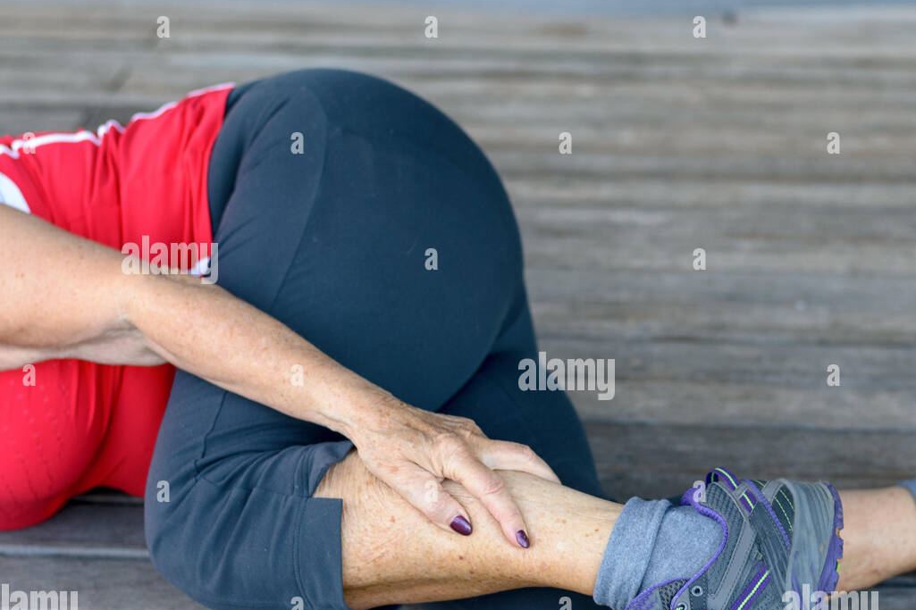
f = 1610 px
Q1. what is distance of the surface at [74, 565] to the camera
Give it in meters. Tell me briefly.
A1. In this image, the depth of the surface at [74, 565] is roughly 1.377 meters.

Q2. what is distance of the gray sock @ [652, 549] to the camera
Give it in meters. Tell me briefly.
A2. In this image, the depth of the gray sock @ [652, 549] is roughly 1.117 meters.

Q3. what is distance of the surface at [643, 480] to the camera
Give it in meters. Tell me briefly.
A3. In this image, the depth of the surface at [643, 480] is roughly 1.487 meters.

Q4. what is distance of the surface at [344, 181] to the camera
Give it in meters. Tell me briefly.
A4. In this image, the depth of the surface at [344, 181] is roughly 1.225 meters.

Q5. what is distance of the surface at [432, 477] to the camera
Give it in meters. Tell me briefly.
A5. In this image, the depth of the surface at [432, 477] is roughly 1.109 meters.

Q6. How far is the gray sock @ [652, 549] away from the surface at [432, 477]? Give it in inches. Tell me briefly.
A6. The distance of the gray sock @ [652, 549] from the surface at [432, 477] is about 6.3 inches.

